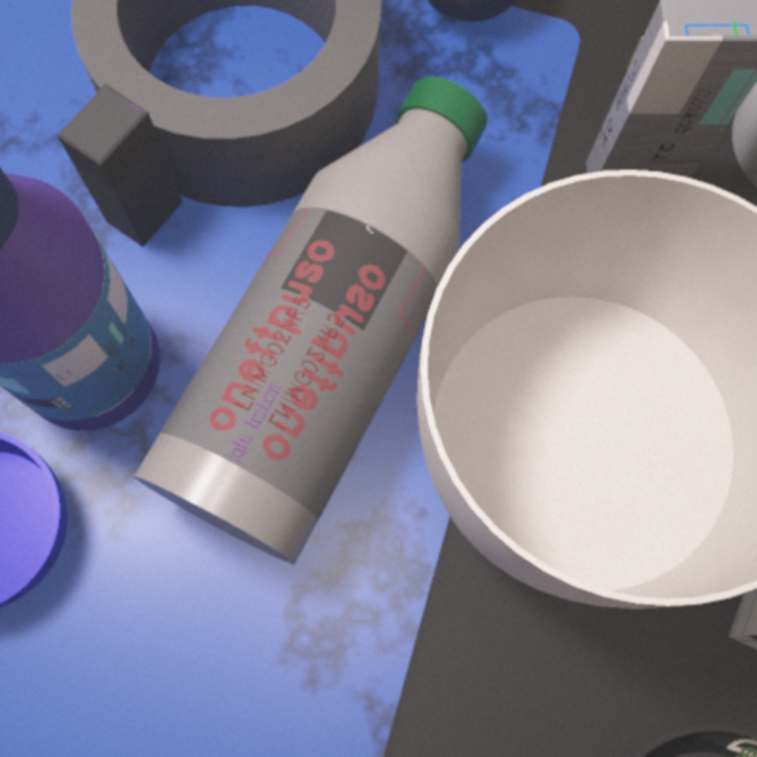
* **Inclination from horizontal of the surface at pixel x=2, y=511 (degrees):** 0 degrees
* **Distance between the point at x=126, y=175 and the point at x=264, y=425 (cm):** 10.1 centimeters
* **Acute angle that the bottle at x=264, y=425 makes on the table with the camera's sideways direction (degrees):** 63 degrees
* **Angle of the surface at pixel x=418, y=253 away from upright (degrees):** 48 degrees
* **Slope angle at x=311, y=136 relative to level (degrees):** 90 degrees
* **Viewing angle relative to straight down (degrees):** 17 degrees
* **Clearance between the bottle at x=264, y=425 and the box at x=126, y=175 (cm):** 4.9 centimeters
